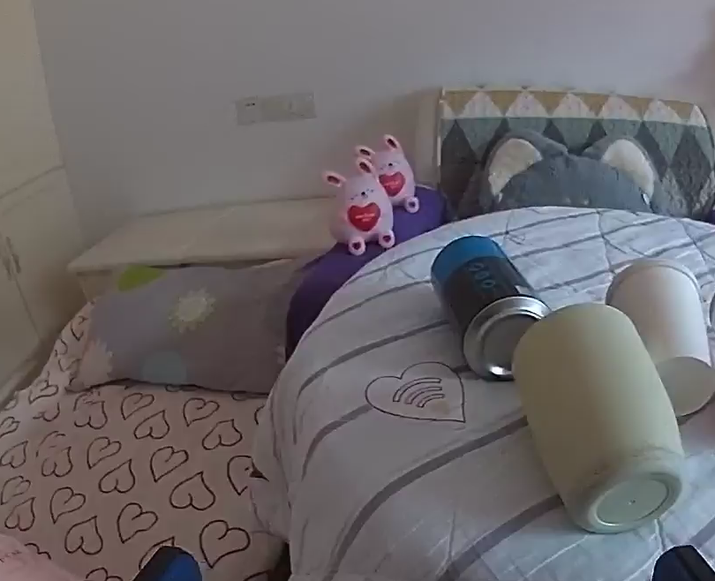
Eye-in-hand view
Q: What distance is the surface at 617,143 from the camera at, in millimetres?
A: Approximately 1087 mm.
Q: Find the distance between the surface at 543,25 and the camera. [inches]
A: About 49.6 in from the camera.
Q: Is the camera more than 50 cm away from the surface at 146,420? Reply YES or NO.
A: YES.
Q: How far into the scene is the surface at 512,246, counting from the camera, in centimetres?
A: The camera is 56.2 cm from the surface at 512,246.
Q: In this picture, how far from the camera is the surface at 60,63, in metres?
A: Approximately 1.749 m.
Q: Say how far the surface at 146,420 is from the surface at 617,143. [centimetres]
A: ~119.6 cm
